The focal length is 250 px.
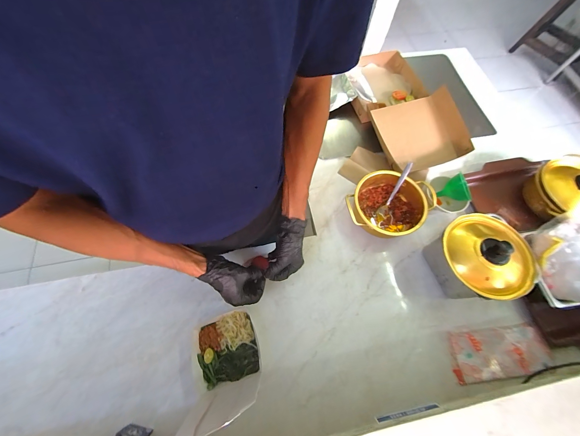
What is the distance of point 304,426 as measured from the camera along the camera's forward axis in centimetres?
47.1

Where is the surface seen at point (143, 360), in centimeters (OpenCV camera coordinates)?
(-30.9, 30.0, 52.2)

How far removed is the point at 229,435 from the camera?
46.1cm

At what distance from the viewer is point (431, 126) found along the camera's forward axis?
75.8 centimetres

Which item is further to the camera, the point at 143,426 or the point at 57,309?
the point at 57,309

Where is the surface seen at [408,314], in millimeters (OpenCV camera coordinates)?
(276, 224, 575)

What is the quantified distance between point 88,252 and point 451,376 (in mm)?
704

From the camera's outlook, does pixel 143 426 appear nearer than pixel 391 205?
Yes

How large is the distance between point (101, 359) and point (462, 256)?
78.4cm

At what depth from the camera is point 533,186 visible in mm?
656

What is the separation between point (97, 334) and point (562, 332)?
1018mm

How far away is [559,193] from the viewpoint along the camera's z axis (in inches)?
24.25

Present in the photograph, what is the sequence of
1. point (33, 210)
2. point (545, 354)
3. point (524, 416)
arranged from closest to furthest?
point (33, 210) → point (524, 416) → point (545, 354)

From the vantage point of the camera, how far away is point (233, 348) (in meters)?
0.505

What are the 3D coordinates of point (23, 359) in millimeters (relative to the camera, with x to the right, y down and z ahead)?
(-556, 294, 515)

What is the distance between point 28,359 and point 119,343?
0.585 feet

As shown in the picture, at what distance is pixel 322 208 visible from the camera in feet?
2.208

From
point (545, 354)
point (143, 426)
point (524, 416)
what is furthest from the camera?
point (545, 354)

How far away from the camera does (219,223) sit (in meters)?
0.361

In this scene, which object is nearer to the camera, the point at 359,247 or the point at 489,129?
the point at 359,247

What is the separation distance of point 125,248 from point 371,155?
651 mm

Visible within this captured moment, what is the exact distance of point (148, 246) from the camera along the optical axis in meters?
0.379

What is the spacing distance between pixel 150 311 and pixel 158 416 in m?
0.203
